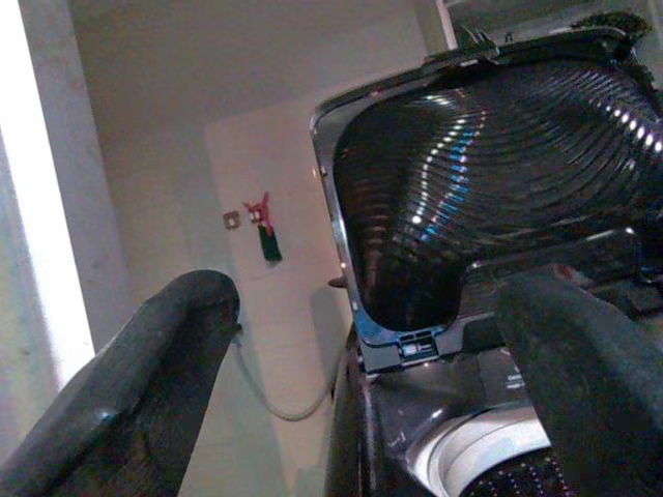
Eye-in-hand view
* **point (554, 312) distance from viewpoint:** 0.079 meters
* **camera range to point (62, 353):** 0.165 meters
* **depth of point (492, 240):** 0.543 meters
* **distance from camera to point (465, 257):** 0.545 meters
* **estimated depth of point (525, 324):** 0.090 meters
